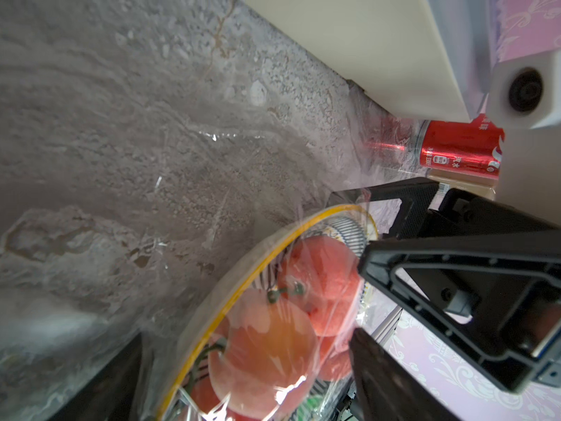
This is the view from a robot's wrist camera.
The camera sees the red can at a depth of 271 millimetres.
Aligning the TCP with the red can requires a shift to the right.
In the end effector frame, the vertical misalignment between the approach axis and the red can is 23 millimetres up.
